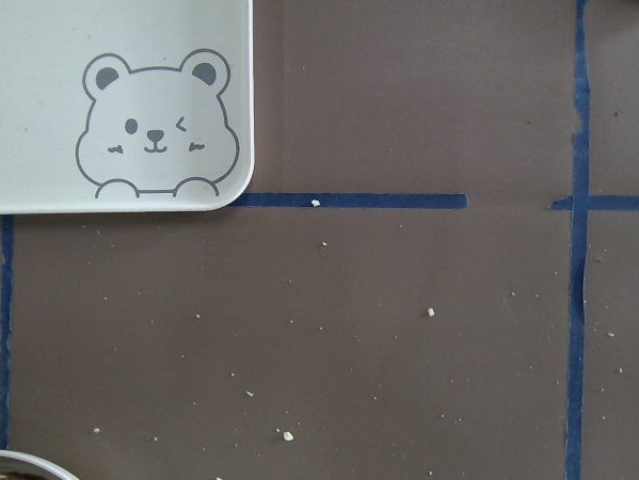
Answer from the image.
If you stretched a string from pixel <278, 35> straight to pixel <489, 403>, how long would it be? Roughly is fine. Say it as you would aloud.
twenty-eight centimetres
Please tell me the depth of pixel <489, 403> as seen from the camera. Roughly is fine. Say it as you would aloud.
thirty-two centimetres
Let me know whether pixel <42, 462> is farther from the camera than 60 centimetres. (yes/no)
no
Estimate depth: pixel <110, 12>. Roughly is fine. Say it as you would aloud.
thirty-five centimetres
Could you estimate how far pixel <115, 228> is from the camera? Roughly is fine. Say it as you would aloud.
thirty-five centimetres
